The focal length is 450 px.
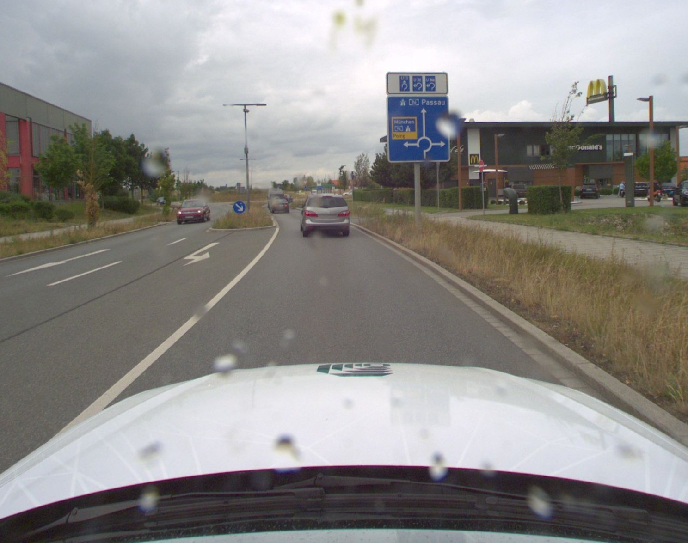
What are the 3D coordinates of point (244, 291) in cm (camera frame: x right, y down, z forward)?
(-160, 29, 740)

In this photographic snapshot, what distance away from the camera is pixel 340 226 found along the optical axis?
15.7m

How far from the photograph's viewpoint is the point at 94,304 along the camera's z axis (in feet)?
22.4

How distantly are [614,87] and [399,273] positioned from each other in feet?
281

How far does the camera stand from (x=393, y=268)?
951 centimetres

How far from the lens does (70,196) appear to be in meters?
53.3

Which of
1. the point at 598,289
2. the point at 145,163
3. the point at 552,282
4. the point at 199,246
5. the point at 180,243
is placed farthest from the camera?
the point at 145,163

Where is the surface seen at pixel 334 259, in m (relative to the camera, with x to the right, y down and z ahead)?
(-0.22, -0.33, 10.99)

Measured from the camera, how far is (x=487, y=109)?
16.6 m

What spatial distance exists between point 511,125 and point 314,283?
53.0 metres

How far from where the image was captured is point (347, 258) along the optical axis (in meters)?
11.0

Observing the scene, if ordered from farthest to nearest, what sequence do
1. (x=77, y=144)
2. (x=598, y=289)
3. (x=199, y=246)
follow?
(x=77, y=144) → (x=199, y=246) → (x=598, y=289)

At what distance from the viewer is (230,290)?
7.54m

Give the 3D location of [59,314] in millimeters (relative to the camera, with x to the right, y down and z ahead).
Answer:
(-3858, 554, 6303)

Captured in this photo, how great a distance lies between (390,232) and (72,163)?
29.8m

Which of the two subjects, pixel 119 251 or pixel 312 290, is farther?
pixel 119 251

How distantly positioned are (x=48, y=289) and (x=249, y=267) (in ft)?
12.0

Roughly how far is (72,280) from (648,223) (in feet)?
63.2

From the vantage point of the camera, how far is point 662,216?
18.2 metres

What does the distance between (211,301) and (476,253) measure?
17.1 feet

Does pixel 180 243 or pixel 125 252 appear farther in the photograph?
pixel 180 243

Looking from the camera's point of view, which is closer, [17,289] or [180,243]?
[17,289]

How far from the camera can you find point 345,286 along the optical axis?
766cm
